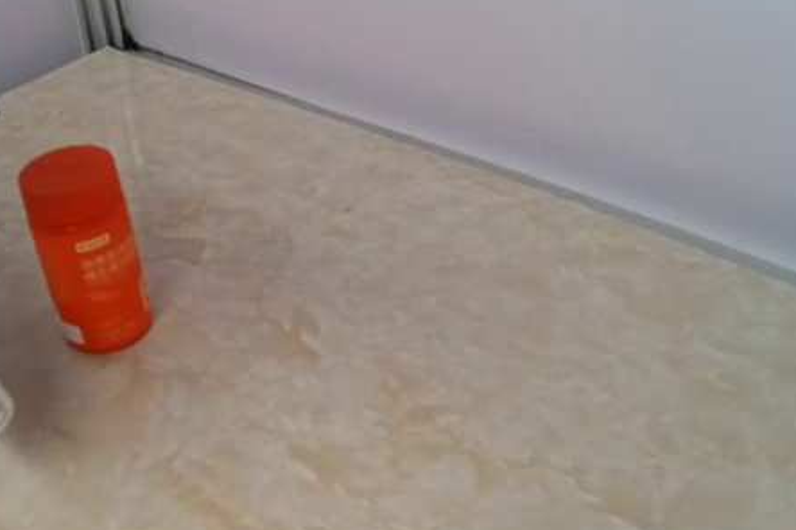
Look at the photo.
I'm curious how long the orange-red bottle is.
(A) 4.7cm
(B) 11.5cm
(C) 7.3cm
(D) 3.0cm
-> B
